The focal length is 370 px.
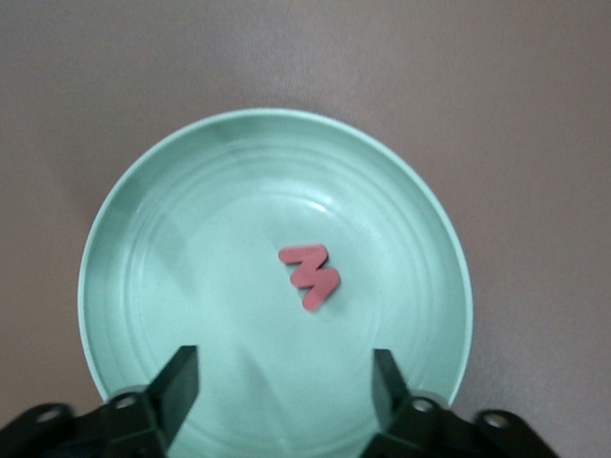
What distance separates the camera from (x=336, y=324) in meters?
0.199

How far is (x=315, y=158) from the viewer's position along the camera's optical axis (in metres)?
0.189

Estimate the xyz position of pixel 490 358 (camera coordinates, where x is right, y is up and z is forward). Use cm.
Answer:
(9.7, -6.7, 19.7)

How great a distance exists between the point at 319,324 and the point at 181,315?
78 millimetres

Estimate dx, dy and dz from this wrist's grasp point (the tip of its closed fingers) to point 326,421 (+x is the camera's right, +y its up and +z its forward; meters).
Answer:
(0.020, -0.040, 0.036)

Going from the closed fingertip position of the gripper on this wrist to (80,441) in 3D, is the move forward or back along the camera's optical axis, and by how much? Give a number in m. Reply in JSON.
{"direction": "back", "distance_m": 0.063}

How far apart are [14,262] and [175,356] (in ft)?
0.519

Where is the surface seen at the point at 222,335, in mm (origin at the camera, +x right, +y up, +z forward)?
(-48, -57, 206)

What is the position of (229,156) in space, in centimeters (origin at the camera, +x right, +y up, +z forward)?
(-4.1, 4.0, 19.3)

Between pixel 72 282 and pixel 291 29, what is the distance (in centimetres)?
19.7

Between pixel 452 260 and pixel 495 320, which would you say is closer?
pixel 452 260

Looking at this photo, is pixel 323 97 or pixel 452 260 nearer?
pixel 452 260

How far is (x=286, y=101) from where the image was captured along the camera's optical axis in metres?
0.202

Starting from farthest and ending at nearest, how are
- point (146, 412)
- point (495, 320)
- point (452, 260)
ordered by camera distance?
point (495, 320) → point (452, 260) → point (146, 412)

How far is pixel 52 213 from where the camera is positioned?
22.3 centimetres

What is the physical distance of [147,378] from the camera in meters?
0.206

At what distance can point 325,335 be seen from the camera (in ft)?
0.656

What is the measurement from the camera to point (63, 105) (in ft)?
0.715

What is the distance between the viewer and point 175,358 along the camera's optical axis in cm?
14.1

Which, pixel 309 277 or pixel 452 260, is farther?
pixel 309 277

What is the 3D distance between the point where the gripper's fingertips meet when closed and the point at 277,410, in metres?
0.054

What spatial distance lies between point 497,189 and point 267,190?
12.1 cm

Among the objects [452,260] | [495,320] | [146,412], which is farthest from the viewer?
[495,320]

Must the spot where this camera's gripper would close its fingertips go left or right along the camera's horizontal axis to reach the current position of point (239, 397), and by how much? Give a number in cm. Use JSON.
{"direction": "left", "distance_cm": 2.8}

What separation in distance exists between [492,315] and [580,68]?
133 millimetres

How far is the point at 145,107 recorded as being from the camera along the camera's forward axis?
21.2 cm

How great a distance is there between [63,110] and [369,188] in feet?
0.611
